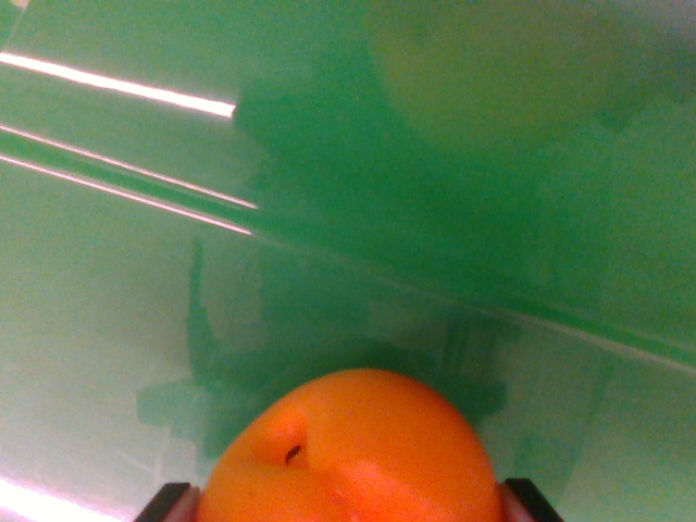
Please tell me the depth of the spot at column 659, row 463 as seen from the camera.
Approx. 175 millimeters

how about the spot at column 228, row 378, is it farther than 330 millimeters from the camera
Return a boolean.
False

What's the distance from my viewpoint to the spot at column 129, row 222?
Approx. 165 millimeters

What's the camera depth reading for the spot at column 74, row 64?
Approx. 163 millimeters

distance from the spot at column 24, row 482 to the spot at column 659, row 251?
Approx. 170 millimeters

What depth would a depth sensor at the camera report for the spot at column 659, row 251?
Approx. 172 millimeters

